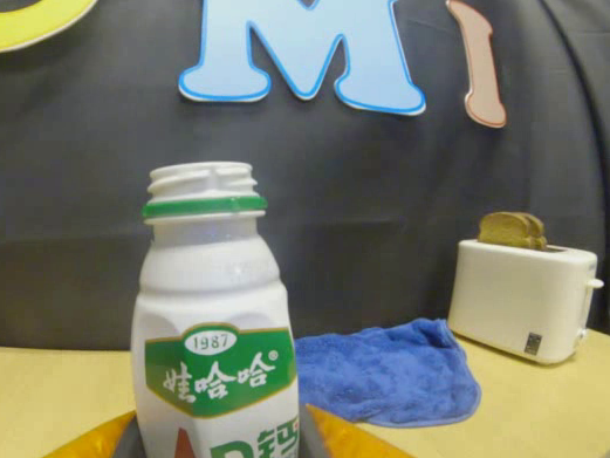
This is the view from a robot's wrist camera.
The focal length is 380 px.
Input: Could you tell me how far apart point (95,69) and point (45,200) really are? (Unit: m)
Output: About 0.187 meters.
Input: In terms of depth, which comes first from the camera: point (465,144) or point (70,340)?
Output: That would be point (70,340).
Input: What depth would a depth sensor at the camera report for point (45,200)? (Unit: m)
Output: Roughly 0.342 meters.
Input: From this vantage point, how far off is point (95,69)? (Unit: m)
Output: About 0.344 meters.
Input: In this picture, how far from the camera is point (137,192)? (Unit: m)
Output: About 0.384 meters from the camera.
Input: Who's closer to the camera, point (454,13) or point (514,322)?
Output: Point (514,322), by the look of it.
